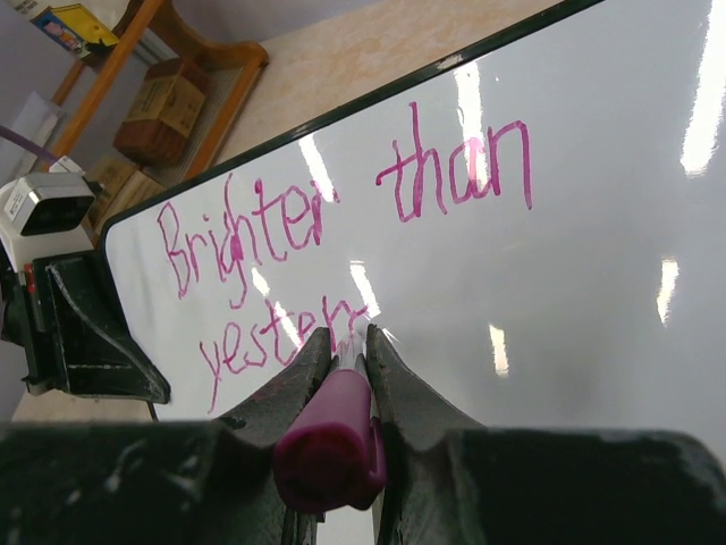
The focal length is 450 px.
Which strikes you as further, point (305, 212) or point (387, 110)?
point (305, 212)

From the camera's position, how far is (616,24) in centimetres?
14.6

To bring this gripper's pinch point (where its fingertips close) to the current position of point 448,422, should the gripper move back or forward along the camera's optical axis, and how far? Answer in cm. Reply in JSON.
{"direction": "back", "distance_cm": 7.3}

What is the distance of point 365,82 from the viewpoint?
1.711 feet

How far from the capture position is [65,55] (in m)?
0.66

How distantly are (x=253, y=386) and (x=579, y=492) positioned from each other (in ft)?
0.84

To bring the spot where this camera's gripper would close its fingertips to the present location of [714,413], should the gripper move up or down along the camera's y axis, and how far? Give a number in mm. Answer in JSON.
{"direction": "down", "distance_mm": 27}

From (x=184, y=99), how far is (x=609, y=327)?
25.87 inches

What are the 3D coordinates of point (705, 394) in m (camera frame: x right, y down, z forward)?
(0.118, 0.041, 0.152)

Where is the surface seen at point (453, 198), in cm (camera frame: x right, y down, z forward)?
(3.8, -3.2, 18.5)

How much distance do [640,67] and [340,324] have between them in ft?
0.53

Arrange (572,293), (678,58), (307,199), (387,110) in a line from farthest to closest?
(307,199) > (387,110) > (572,293) > (678,58)

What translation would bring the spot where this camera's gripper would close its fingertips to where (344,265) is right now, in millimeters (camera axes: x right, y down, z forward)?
(-5, -26, 70)

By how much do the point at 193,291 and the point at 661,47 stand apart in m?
0.26

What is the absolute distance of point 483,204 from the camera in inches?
7.05

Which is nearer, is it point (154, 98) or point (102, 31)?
point (102, 31)

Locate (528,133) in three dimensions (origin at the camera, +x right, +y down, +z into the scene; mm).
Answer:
(62, -54, 166)

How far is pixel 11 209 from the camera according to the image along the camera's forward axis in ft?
0.98

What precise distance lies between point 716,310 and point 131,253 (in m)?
0.32

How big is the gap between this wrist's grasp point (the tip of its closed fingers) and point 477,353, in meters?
0.07

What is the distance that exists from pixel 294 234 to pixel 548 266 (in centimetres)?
12.4

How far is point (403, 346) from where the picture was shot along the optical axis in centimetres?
21.0

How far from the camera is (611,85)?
0.15 m

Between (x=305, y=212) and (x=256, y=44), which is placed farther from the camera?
(x=256, y=44)

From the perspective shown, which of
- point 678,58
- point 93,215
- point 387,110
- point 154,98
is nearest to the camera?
point 678,58

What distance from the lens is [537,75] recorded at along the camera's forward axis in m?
0.16

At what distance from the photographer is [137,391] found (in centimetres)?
31.5
